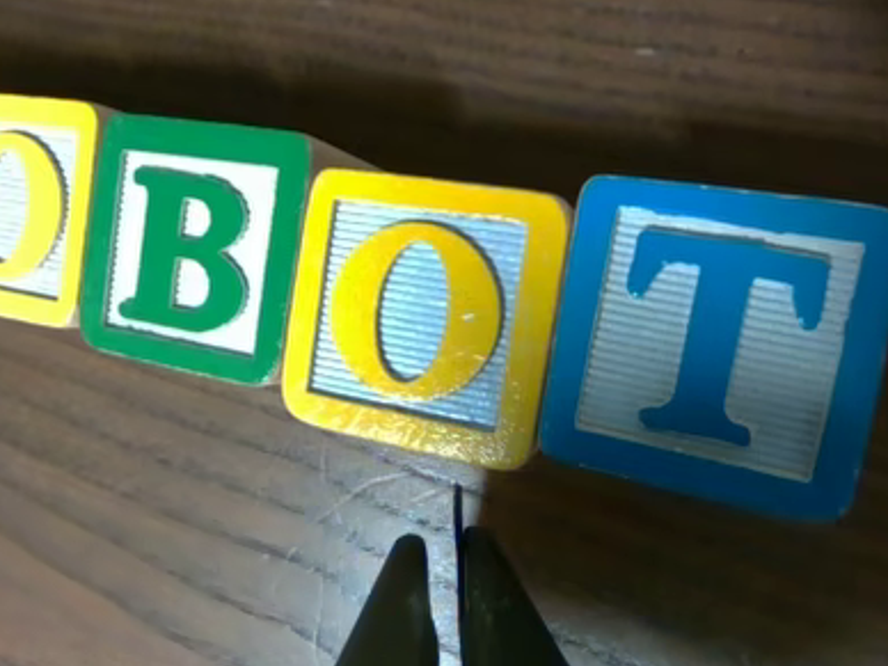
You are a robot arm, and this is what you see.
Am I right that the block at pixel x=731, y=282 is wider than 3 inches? no
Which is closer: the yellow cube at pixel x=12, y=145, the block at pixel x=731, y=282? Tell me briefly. The closer one is the block.
